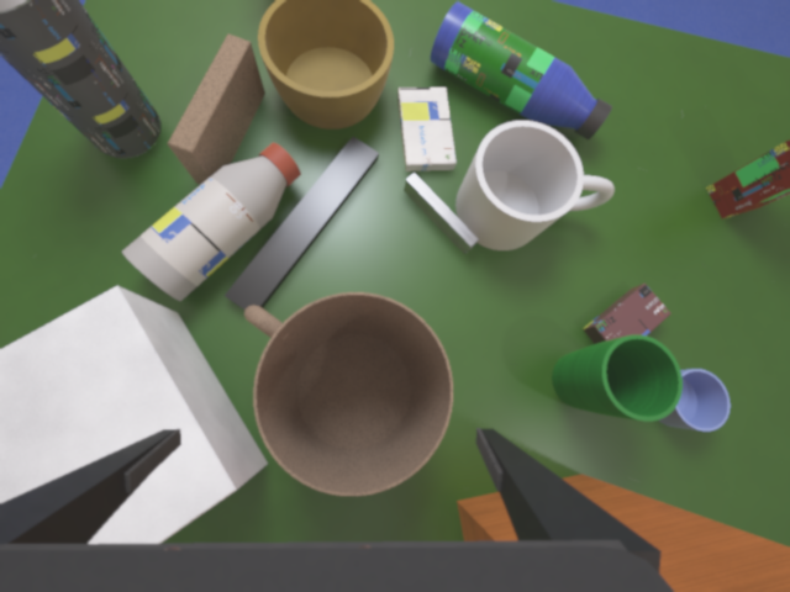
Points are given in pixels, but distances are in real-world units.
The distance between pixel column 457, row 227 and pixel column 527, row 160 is 8 cm.
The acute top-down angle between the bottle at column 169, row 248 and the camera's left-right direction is 48 deg.
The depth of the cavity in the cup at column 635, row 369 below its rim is 7 cm.
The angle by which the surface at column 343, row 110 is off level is 82 deg.
